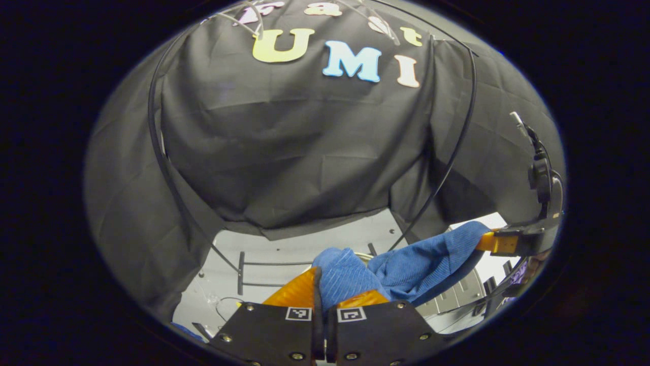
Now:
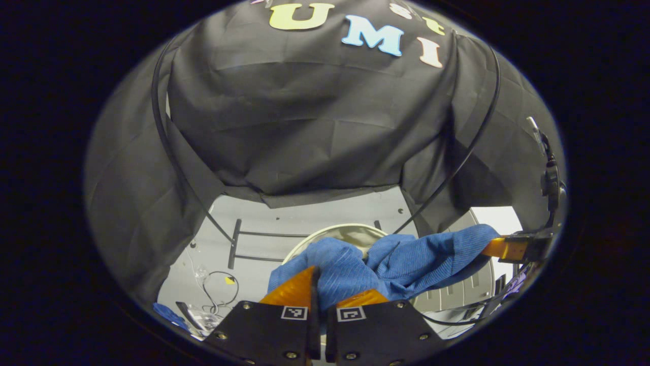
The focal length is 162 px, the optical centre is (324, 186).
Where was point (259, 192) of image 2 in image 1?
[257, 226]
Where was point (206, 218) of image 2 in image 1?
[211, 251]
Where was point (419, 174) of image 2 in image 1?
[406, 195]
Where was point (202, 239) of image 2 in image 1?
[210, 270]
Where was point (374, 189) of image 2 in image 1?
[365, 214]
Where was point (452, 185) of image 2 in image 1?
[438, 200]
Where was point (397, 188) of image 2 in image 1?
[386, 210]
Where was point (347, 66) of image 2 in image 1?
[329, 103]
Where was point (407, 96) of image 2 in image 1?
[386, 124]
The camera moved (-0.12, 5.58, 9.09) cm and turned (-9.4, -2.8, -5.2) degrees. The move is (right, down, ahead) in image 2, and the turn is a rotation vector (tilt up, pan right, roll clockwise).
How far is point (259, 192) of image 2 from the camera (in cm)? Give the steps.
In image 1: (257, 226)
Lens distortion: too large to triangulate
Depth by eye ≈ 106.5 cm
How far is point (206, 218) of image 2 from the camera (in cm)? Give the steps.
In image 1: (211, 251)
Lens distortion: too large to triangulate
Depth by eye ≈ 80.7 cm
